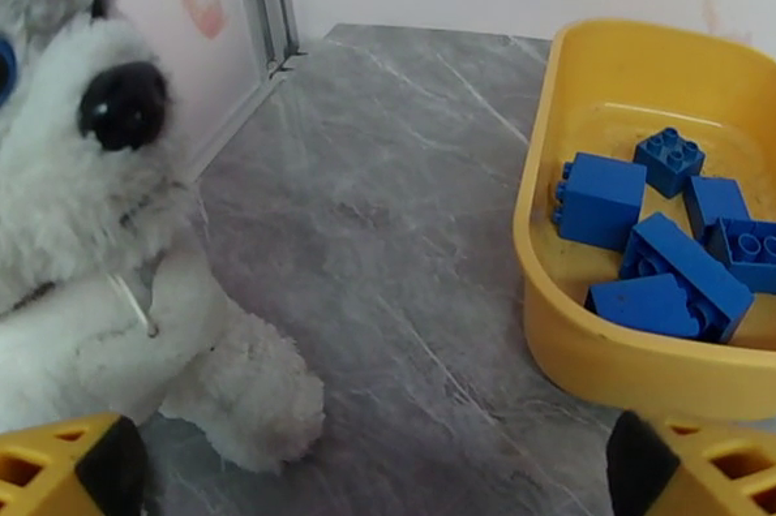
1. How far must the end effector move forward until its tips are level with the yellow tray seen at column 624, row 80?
~26.4 cm
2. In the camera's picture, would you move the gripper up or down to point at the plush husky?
up
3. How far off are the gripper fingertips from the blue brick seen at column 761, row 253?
~22.2 cm
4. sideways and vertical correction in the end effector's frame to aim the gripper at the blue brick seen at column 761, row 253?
right: 18.5 cm, down: 4.6 cm
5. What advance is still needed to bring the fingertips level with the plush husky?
~1.7 cm
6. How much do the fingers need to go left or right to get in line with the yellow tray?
right: 16.1 cm
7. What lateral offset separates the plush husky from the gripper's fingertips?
left: 7.0 cm
